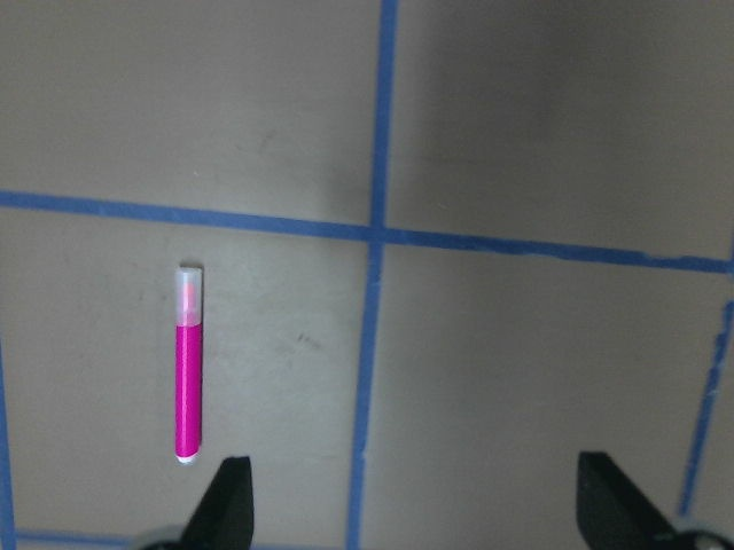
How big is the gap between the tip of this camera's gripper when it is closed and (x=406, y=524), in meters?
0.229

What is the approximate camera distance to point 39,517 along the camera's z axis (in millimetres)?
348

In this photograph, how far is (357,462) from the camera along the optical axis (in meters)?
0.349

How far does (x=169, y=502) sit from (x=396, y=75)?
0.305 meters

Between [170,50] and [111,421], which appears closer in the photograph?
[170,50]

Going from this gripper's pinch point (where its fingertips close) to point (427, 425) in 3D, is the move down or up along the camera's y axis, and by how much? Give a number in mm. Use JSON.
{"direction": "down", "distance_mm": 40}

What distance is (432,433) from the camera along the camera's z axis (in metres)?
0.348

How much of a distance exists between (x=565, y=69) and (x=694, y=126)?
86 mm

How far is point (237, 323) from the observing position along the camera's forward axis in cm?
32.7

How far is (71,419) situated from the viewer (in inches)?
13.23

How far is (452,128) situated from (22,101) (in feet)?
0.797

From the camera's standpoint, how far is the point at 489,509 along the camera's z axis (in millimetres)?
361

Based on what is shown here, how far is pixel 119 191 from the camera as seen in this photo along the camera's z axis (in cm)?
30.7

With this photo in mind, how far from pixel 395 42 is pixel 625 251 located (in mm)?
187

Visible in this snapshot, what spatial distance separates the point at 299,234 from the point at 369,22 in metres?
0.125

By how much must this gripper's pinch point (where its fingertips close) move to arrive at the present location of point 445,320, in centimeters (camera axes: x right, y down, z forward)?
(3.5, -3.0, 17.3)

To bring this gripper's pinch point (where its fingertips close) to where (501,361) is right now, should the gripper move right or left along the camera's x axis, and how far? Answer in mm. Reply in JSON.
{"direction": "right", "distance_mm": 72}

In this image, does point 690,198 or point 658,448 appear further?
point 658,448

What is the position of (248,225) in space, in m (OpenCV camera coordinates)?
(-0.072, -0.031, 0.314)

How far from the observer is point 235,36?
295 mm

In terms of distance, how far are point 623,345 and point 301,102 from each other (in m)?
0.251

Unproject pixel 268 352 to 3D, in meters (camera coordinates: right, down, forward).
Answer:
(-0.063, 0.047, 0.332)

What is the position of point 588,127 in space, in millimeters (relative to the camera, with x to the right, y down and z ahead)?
(128, -88, 311)

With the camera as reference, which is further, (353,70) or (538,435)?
(538,435)

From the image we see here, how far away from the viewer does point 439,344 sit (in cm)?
33.6
